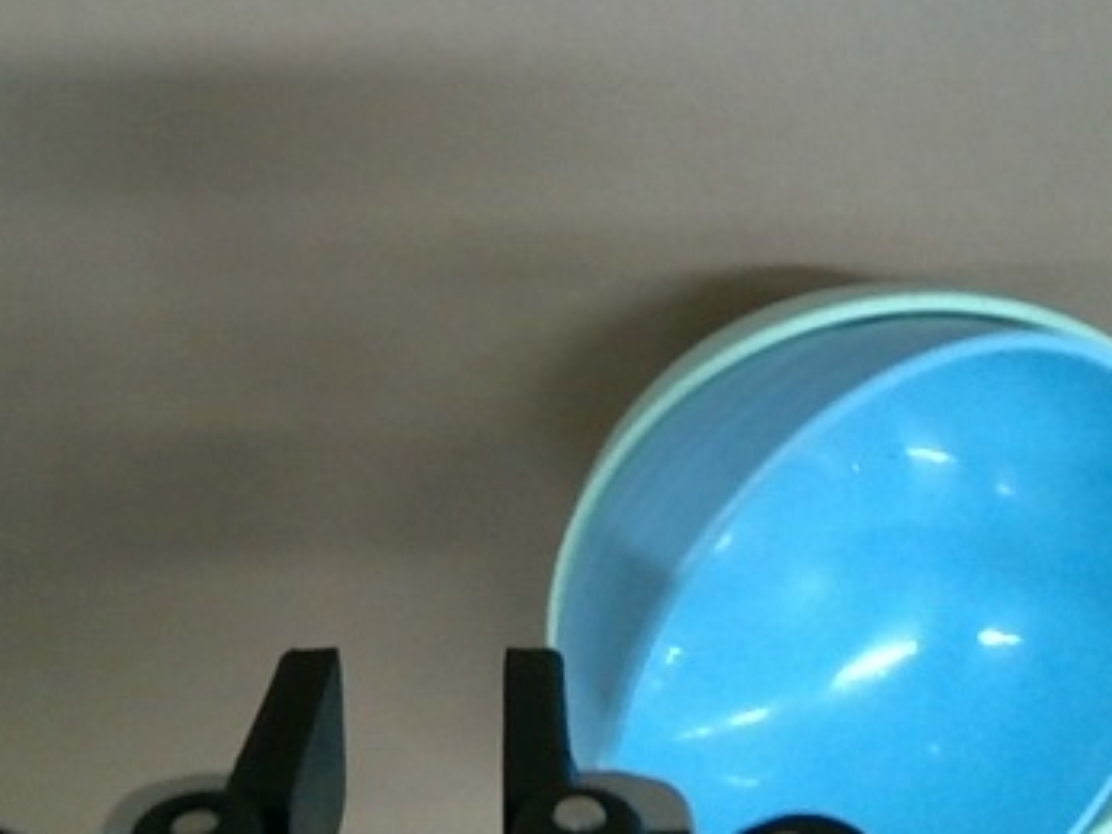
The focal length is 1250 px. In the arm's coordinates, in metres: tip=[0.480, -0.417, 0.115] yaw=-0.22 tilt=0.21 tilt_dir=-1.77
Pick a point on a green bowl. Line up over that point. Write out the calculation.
Green bowl: at (594, 511)
Going straight down, the gripper lands at: (450, 374)
Error right in the image ≈ 0.028 m
Error up in the image ≈ -0.006 m
Image right, in the arm's axes = (cos(yaw), sin(yaw)) = (cos(-0.22), sin(-0.22)) = (0.976, -0.218)
Image up, in the arm's axes = (-sin(yaw), cos(yaw)) = (0.218, 0.976)
Move = error right × image right + error up × image up = 0.028 × (0.976, -0.218) + (-0.006) × (0.218, 0.976) = (0.026, -0.012) m
Target = tip + move = (0.480, -0.417) + (0.026, -0.012) = (0.506, -0.429) m
Distance to move = √(0.026² + (-0.012)²) = 0.029 m
Lined up before the move (within 0.02 m)? 0.029 ≥ 0.02, so no
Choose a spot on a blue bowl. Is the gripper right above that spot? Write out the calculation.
Blue bowl: at (943, 591)
Going straight down, the gripper lands at: (450, 374)
Error right in the image ≈ 0.105 m
Error up in the image ≈ -0.041 m
Image right, in the arm's axes = (cos(yaw), sin(yaw)) = (cos(-0.22), sin(-0.22)) = (0.976, -0.218)
Image up, in the arm's axes = (-sin(yaw), cos(yaw)) = (0.218, 0.976)
Move = error right × image right + error up × image up = 0.105 × (0.976, -0.218) + (-0.041) × (0.218, 0.976) = (0.094, -0.063) m
Target = tip + move = (0.480, -0.417) + (0.094, -0.063) = (0.574, -0.480) m
Distance to move = √(0.094² + (-0.063)²) = 0.113 m
Lined up (within 0.02 m)? 0.113 ≥ 0.02, so no
